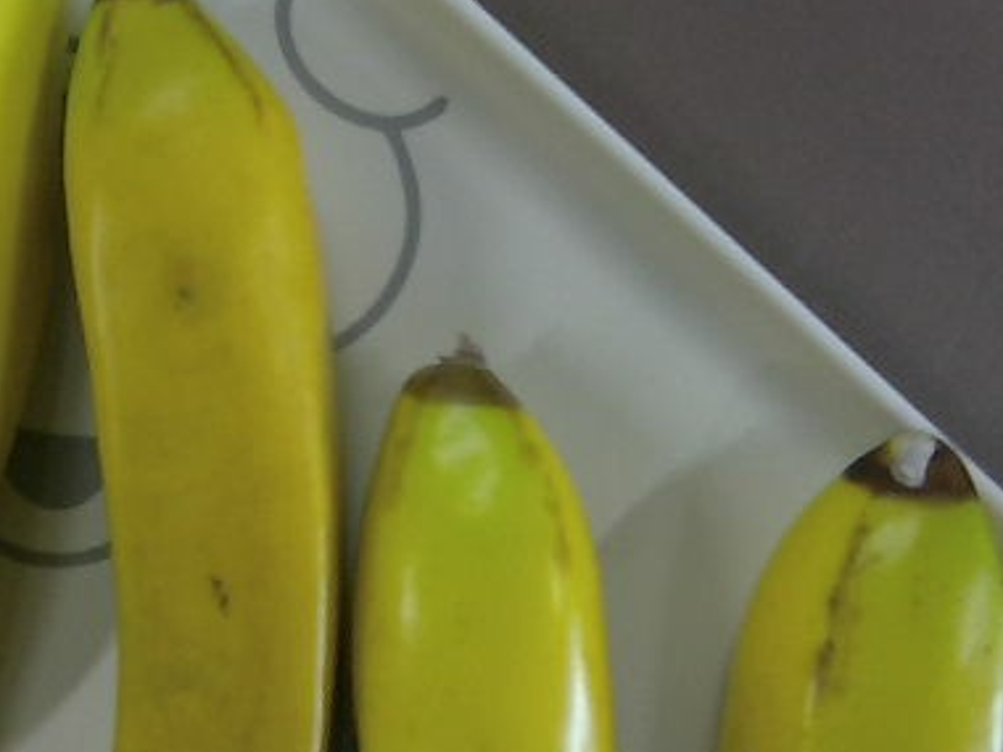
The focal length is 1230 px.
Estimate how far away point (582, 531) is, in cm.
16.6
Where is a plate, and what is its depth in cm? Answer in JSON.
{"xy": [647, 304], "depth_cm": 19.1}
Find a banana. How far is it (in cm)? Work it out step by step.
Pixel: (196, 463)
Edges: (102, 463), (337, 466)
Apparent span = √((337 - 102)² + (466 - 463)²) = 235 px
Real span ≈ 3.1 cm
Distance from the camera = focal length × real span / apparent span = 1230 × 3.1 / 235 = 16.2 cm
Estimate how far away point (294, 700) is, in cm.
16.1
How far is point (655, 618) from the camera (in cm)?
19.5
